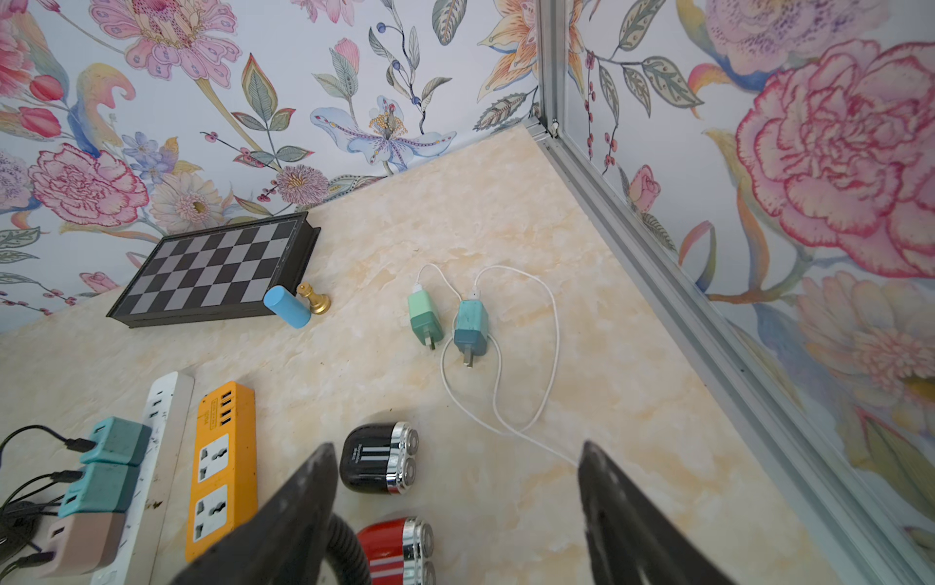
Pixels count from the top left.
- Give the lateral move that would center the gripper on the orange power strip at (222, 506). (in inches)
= left by 9.0
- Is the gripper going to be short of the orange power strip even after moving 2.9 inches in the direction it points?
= Yes
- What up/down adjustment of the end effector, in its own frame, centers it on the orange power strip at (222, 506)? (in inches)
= down by 9.3
